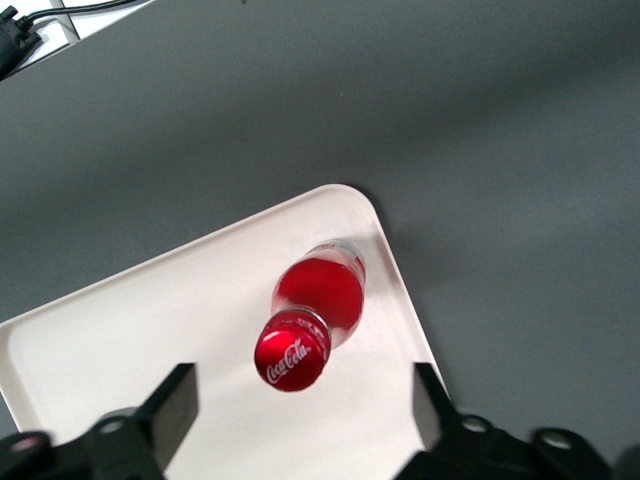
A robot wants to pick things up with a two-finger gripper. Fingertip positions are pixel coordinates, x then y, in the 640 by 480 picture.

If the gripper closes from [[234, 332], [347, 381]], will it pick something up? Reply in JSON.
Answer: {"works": true}

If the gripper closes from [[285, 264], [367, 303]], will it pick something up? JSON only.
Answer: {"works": false, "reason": "slips"}

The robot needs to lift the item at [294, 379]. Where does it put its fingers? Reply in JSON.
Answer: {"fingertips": [[250, 308], [351, 353]]}

